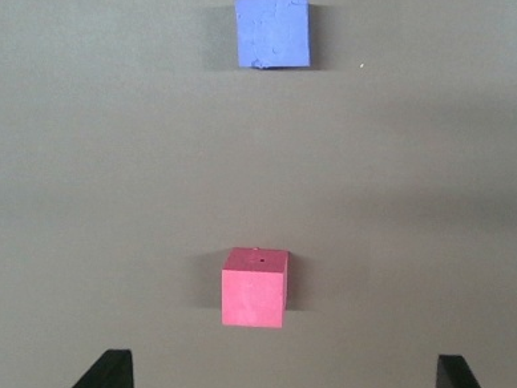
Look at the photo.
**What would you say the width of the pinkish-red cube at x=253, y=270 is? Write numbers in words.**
sixty-two millimetres

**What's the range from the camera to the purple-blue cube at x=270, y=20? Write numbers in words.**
four hundred thirty-nine millimetres

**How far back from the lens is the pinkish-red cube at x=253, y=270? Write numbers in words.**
five hundred millimetres

